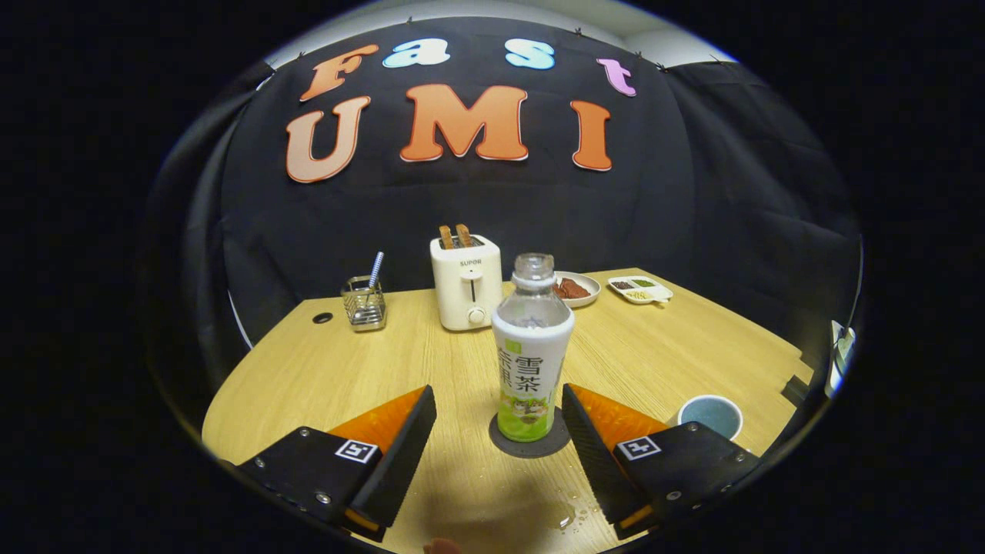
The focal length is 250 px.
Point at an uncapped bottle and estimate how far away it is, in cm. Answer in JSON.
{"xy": [532, 346], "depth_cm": 15.7}
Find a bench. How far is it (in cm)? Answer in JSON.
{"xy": [324, 377], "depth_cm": 30.9}
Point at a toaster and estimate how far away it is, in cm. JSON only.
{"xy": [466, 283], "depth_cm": 43.0}
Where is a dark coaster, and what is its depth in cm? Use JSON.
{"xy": [532, 445], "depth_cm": 22.2}
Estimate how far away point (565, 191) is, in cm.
69.5
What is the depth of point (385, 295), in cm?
64.6
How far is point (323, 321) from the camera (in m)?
0.480
